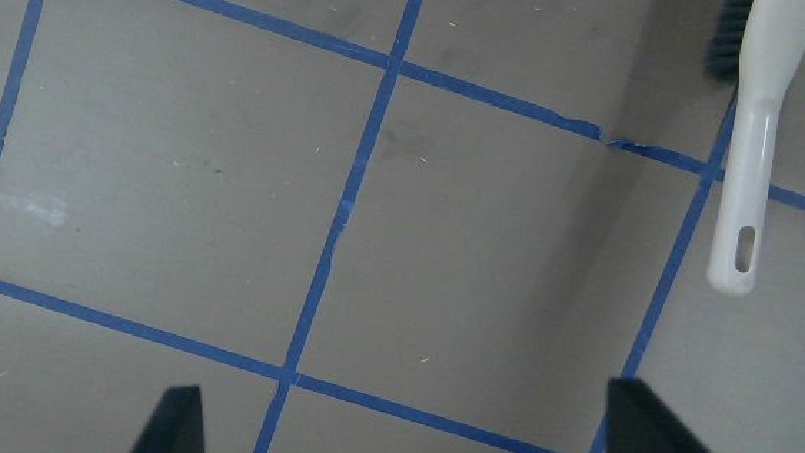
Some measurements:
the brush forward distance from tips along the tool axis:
256 mm
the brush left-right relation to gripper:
Right
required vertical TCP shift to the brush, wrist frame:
Up: 103 mm
